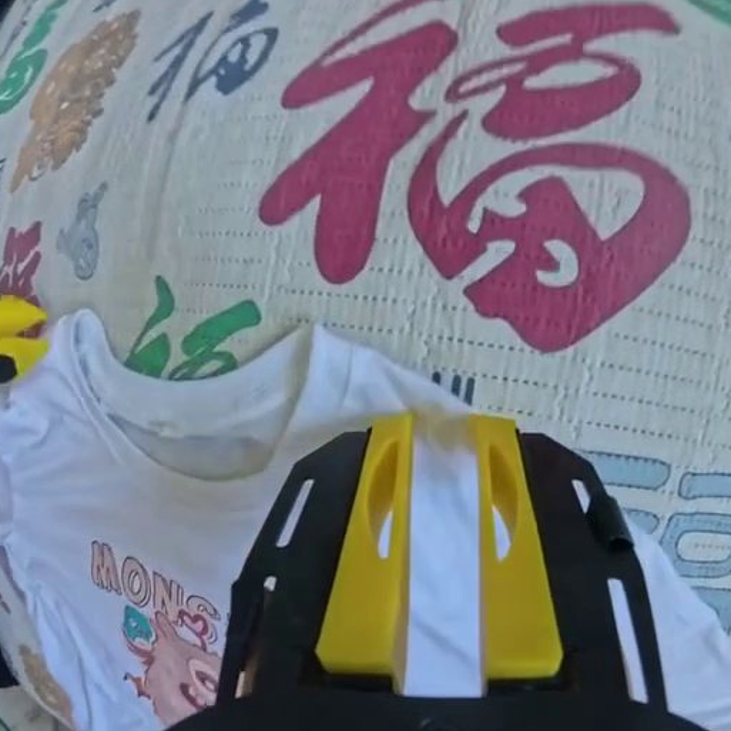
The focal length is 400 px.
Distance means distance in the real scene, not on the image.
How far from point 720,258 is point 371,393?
0.158m

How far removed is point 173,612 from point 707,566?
1.026ft

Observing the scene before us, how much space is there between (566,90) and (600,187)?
48 millimetres

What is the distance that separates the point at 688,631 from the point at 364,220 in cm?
25.1

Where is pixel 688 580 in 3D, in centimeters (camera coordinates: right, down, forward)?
(14.7, 9.7, 12.5)

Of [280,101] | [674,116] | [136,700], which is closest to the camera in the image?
[674,116]

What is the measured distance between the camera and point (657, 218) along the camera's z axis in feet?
0.419

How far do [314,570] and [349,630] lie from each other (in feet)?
0.052

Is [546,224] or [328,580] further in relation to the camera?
[546,224]

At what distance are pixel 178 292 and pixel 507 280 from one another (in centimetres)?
15.5

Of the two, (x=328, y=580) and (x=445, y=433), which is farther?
(x=445, y=433)

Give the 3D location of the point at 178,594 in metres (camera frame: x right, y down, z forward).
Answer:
(-0.124, 0.136, 0.215)

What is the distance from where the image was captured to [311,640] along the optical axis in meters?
0.058

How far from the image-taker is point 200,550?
0.664 ft

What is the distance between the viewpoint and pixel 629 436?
0.440ft

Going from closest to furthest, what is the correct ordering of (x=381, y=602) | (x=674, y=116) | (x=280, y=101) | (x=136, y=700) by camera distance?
(x=381, y=602)
(x=674, y=116)
(x=280, y=101)
(x=136, y=700)

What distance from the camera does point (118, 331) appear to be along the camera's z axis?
212 millimetres

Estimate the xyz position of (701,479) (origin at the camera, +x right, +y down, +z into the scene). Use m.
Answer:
(0.141, 0.044, 0.124)

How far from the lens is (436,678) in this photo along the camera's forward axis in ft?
0.539

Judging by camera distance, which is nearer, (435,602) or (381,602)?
(381,602)

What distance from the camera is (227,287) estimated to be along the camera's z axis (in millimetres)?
184

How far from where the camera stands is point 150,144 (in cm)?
20.3

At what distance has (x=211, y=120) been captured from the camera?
18.8cm
